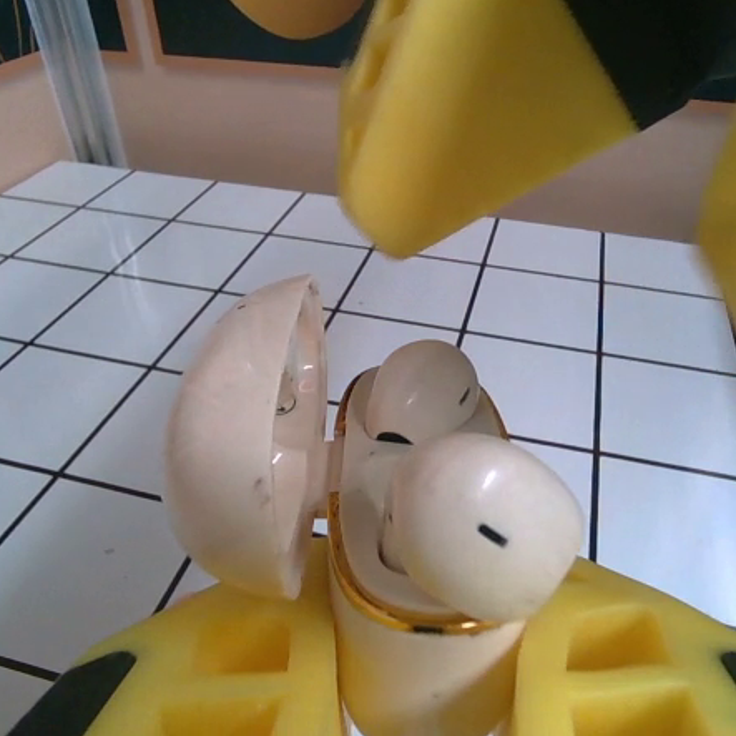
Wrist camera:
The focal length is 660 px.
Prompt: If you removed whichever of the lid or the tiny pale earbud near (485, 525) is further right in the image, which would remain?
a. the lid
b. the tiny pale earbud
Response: a.

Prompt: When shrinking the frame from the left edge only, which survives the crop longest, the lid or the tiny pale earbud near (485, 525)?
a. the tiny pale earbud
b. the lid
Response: a.

